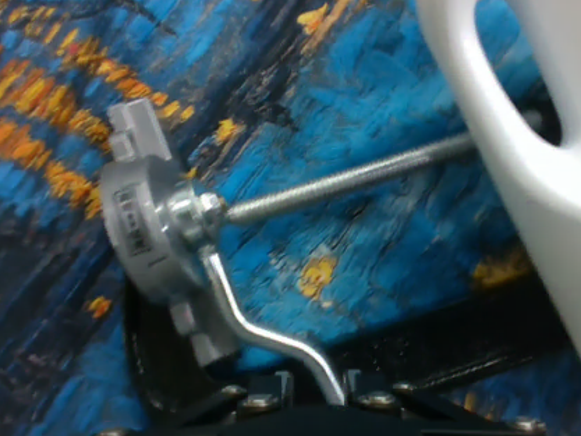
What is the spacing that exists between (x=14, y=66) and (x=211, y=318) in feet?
0.633

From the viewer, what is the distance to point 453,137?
0.331 m

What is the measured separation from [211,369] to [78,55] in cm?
19.7

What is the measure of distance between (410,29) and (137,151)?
0.546ft

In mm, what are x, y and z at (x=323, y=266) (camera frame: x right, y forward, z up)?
(19, 354, -27)

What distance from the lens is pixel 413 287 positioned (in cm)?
34.8

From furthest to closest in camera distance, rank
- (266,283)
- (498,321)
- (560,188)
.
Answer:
(266,283), (498,321), (560,188)

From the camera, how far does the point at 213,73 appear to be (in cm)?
36.6

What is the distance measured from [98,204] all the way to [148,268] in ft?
0.333

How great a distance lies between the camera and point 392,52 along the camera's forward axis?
0.355 m

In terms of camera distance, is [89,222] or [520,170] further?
[89,222]

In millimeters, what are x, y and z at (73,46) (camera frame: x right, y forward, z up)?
(-127, 377, 100)

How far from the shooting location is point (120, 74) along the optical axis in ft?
1.222

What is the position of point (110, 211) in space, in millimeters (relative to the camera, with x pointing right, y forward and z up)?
(-78, 281, 3)

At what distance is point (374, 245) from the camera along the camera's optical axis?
0.351 m

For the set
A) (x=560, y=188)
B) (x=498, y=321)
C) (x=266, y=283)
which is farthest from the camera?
(x=266, y=283)

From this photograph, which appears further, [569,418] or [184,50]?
[184,50]

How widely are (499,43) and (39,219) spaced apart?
0.280 m

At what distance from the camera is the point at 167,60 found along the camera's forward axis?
370 millimetres

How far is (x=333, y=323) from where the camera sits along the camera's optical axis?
0.352 meters

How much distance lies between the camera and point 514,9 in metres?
0.272

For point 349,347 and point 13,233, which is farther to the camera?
point 13,233

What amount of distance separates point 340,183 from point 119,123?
0.124 metres
